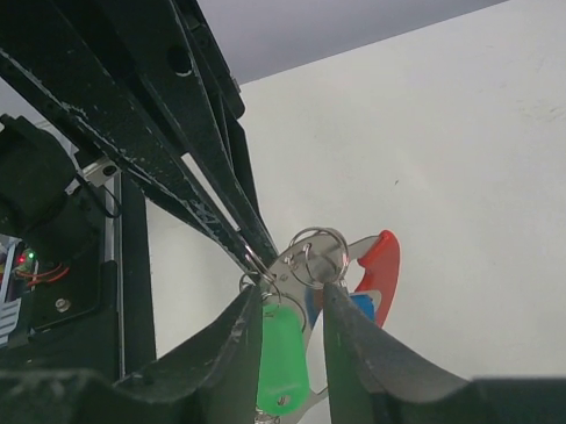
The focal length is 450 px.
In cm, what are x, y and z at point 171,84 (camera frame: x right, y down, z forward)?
(-3.5, -4.0, 14.6)

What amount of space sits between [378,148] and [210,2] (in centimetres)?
34.6

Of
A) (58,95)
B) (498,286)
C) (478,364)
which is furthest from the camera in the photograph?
(498,286)

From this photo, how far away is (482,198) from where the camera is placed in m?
0.439

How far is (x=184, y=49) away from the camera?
145 mm

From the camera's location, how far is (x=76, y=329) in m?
0.424

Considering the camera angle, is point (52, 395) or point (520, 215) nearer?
point (52, 395)

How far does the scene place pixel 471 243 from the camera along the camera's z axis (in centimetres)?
40.5

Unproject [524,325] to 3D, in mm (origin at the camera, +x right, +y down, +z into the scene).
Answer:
(189, 89, 342)

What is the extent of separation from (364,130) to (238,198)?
418 millimetres

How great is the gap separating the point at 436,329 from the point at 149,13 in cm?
31.1

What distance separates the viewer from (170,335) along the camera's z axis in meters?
0.403

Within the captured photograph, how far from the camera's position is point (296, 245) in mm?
163

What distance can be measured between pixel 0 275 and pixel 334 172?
0.389 m

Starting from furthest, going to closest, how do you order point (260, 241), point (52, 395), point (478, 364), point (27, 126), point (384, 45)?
point (384, 45), point (27, 126), point (478, 364), point (260, 241), point (52, 395)

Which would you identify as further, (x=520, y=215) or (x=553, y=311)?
(x=520, y=215)

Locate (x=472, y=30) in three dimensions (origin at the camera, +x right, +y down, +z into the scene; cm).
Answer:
(27.4, -26.1, 66.1)

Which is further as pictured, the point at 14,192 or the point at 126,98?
the point at 14,192

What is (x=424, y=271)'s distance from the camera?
39.5 cm

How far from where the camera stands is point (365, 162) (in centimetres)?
51.1

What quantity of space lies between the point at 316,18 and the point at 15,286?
1.848 ft

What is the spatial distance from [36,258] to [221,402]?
0.505 meters

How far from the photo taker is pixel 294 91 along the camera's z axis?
2.114ft
